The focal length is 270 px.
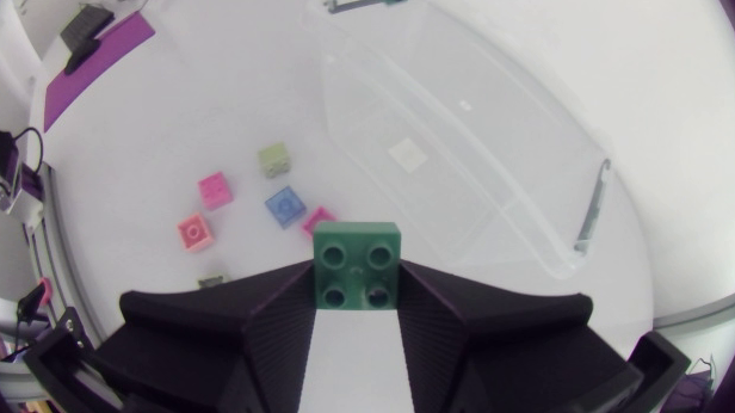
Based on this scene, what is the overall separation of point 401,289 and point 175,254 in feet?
0.90

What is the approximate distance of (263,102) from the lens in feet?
1.09

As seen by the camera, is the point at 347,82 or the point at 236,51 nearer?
the point at 347,82

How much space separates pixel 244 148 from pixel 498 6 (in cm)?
58.2

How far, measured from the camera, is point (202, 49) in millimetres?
354

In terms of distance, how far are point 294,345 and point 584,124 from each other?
0.31 metres

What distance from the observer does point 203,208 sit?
0.27 metres

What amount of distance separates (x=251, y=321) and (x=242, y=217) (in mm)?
259

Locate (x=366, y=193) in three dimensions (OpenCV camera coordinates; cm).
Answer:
(-0.1, -1.4, 31.1)

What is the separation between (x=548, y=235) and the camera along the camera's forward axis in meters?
0.13

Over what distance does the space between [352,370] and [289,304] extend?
0.735 feet

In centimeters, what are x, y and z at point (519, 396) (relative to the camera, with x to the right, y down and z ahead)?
(2.3, 2.9, 2.9)

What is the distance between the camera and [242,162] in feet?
0.97

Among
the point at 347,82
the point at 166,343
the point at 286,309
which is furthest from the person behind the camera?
the point at 347,82

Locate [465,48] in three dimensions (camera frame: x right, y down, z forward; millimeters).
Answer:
(117, -183, 264)

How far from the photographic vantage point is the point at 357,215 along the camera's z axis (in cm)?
30.0

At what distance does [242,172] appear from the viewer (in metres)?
0.29

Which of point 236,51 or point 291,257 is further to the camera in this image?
point 236,51

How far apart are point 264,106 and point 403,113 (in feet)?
0.76

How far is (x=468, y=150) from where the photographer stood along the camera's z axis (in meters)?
0.14

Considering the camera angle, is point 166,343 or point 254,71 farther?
point 254,71

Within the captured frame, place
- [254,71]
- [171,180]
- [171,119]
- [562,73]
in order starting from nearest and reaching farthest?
1. [171,180]
2. [171,119]
3. [254,71]
4. [562,73]

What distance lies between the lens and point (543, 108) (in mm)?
236
